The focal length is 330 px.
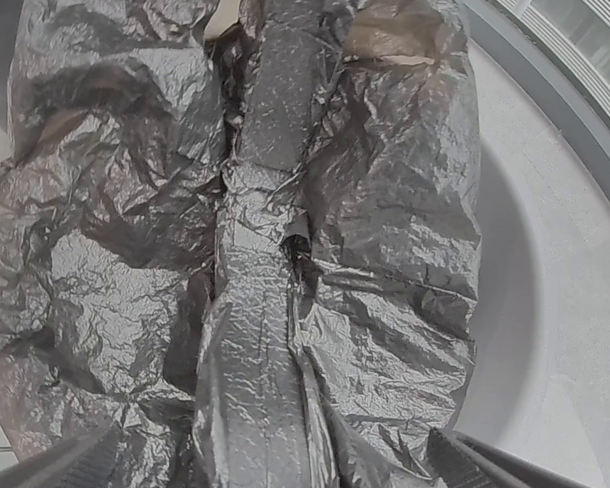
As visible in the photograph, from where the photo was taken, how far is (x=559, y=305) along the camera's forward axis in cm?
38.1

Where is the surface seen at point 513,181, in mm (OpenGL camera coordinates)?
(298, 91, -434)

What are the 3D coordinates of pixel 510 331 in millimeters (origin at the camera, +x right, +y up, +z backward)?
(249, -100, -360)

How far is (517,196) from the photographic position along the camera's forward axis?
0.426 metres

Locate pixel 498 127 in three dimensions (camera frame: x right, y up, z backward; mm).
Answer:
(298, 179, -465)

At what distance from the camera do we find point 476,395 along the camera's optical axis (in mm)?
331

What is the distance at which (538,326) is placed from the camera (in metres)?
0.367

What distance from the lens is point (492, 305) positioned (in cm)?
36.8

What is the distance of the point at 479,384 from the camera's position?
336mm

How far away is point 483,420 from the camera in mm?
323

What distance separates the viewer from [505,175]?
435 mm

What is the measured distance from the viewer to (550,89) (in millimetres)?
468

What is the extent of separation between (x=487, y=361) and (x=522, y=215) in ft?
0.673
